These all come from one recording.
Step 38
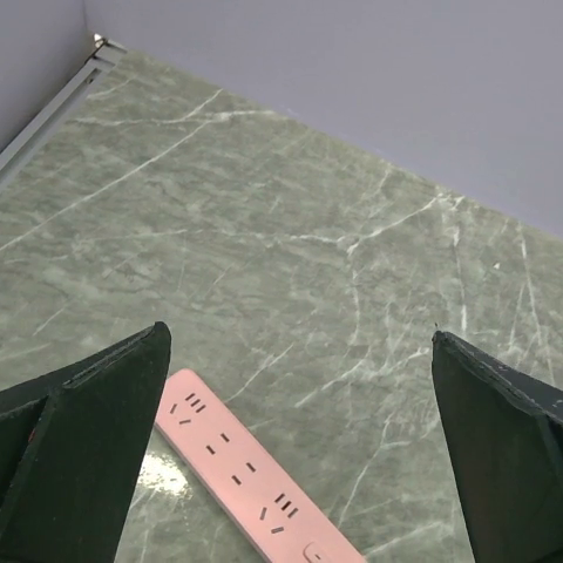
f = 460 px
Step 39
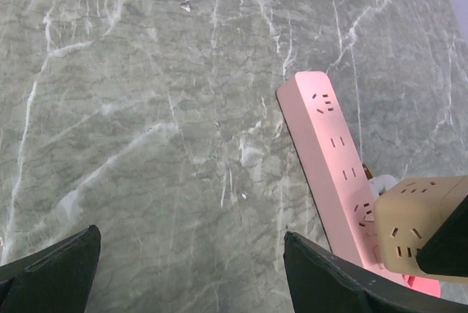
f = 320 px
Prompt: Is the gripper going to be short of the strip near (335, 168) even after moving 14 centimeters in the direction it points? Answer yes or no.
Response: No.

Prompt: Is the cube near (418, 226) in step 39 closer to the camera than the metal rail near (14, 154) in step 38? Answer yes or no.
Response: Yes.

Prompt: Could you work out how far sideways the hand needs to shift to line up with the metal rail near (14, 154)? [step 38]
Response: 28.4 centimeters to the left.

